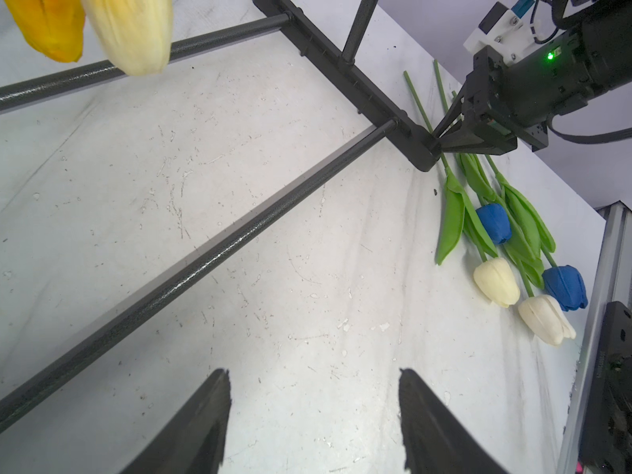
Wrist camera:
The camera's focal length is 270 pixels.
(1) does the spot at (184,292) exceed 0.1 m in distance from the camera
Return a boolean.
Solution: true
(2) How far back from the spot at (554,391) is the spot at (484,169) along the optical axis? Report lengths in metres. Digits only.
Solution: 0.105
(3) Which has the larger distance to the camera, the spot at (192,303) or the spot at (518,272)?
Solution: spot at (518,272)
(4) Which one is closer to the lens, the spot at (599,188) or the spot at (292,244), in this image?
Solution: spot at (292,244)
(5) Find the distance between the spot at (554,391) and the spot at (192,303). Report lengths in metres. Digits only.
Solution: 0.345
